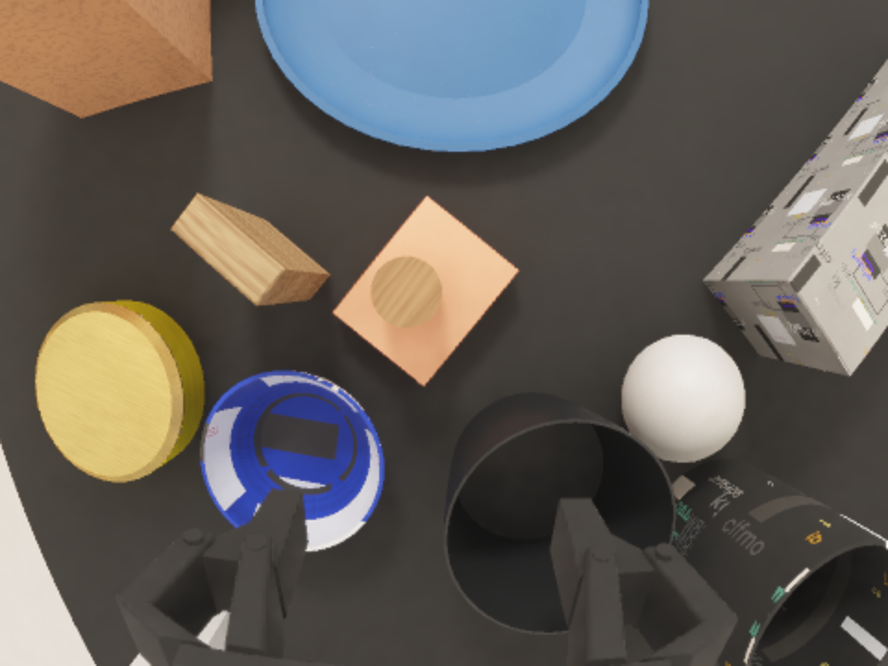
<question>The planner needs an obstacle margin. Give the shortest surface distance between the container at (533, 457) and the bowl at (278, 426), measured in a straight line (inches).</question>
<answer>1.0 inches</answer>
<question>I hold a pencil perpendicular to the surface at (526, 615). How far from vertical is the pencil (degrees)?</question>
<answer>88°</answer>
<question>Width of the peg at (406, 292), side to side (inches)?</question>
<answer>1.0 inches</answer>
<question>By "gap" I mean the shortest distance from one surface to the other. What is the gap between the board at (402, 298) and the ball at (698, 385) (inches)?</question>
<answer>2.6 inches</answer>
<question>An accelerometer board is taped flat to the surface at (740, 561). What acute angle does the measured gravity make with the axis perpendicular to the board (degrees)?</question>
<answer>90°</answer>
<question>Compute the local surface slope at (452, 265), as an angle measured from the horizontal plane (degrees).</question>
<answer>0°</answer>
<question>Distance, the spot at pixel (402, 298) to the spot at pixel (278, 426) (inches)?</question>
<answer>4.1 inches</answer>
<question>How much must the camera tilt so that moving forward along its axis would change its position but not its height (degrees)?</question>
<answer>85°</answer>
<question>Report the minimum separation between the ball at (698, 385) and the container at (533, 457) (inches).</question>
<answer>0.3 inches</answer>
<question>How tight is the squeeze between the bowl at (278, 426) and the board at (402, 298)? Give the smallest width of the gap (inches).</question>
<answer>0.9 inches</answer>
